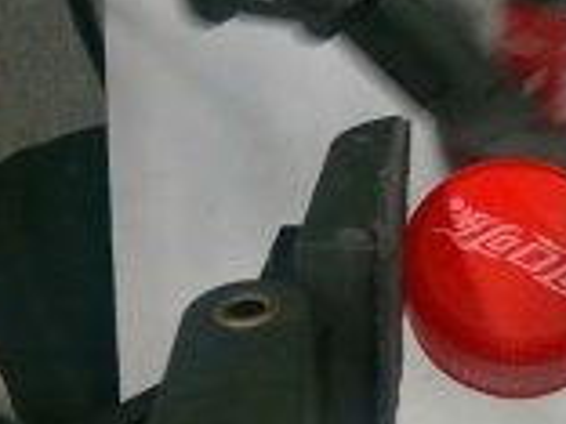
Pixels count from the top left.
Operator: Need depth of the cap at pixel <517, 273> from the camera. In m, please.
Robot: Approx. 0.090 metres
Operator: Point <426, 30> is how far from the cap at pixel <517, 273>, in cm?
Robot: Approx. 7.2 centimetres
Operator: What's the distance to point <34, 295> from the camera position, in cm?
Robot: Approx. 40.4 centimetres
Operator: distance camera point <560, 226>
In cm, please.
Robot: Approx. 9.1 centimetres
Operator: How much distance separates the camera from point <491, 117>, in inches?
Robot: Approx. 6.0 inches
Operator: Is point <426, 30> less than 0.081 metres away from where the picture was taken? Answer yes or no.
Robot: No
